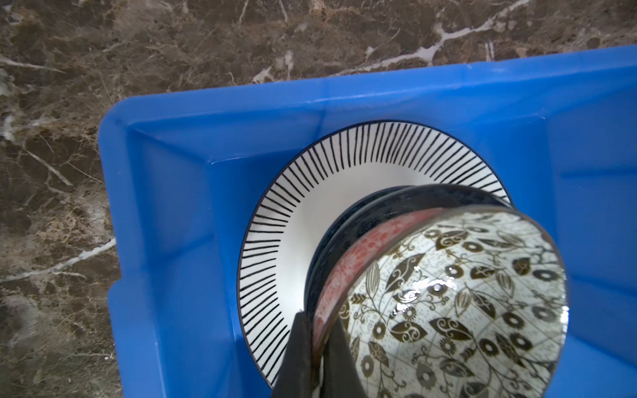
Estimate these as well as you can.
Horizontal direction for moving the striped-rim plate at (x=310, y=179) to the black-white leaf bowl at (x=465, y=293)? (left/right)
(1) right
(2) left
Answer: 1
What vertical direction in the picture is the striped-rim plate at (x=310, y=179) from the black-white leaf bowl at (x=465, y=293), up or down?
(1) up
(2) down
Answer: 1
